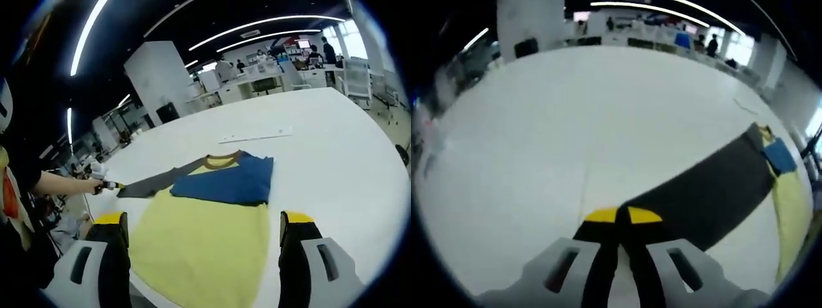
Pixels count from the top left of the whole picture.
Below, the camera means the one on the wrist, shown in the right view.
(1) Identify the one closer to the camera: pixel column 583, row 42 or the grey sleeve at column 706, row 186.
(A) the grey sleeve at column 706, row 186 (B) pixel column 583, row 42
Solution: A
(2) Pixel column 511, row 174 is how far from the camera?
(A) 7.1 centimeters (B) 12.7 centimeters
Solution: B
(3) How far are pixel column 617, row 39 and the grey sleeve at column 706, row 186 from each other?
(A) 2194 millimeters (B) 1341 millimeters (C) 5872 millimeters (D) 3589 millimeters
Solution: A
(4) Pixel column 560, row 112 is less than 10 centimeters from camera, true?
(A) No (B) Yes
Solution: A
